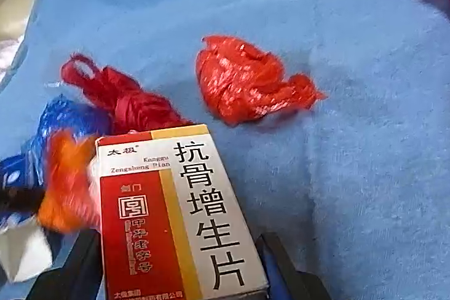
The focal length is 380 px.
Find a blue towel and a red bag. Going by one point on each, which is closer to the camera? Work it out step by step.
Blue towel: pixel (422, 188), depth ≈ 18.5 cm
Red bag: pixel (241, 80), depth ≈ 25.4 cm
Depths: 18.5 < 25.4
Closer: blue towel
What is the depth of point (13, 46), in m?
0.713
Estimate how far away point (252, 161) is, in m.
0.254
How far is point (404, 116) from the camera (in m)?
0.222
